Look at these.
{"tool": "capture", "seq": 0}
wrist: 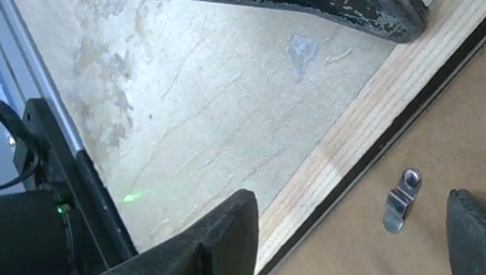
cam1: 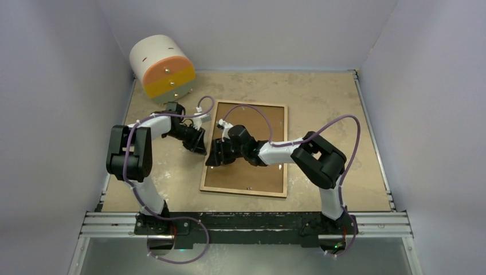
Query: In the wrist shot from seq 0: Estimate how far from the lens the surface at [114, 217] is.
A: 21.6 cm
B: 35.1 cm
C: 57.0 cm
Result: B
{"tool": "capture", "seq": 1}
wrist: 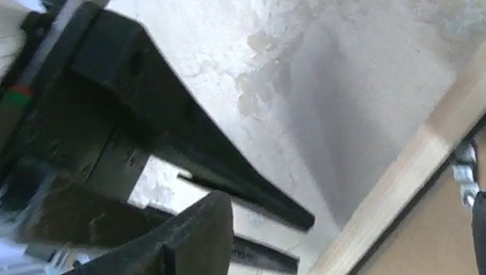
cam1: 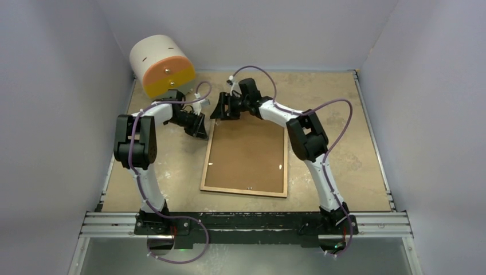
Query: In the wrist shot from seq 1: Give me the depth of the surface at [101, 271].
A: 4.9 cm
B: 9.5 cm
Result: B
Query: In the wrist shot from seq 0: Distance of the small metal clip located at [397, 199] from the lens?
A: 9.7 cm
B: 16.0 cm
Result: B
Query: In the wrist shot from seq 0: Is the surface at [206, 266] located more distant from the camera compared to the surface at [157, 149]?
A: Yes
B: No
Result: B
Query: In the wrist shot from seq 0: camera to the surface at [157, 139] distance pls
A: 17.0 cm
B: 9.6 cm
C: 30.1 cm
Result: C
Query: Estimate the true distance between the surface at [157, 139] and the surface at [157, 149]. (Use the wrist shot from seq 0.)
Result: 0.6 cm.
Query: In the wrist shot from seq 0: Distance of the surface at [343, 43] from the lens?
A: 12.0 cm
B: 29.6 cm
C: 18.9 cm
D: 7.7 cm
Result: C
